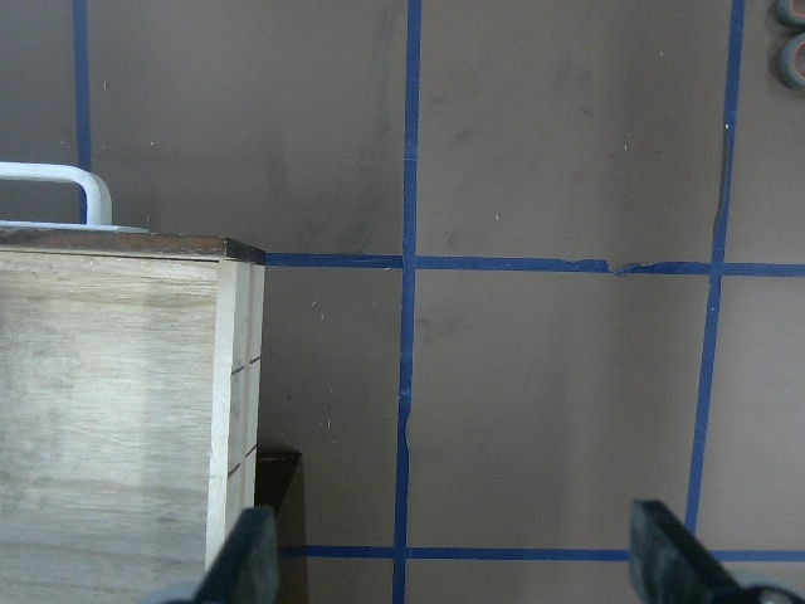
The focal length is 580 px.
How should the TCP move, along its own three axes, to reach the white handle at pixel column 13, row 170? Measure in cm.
left 21.3 centimetres, up 11.1 centimetres, forward 14.6 centimetres
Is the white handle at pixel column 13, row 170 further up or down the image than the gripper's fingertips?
up
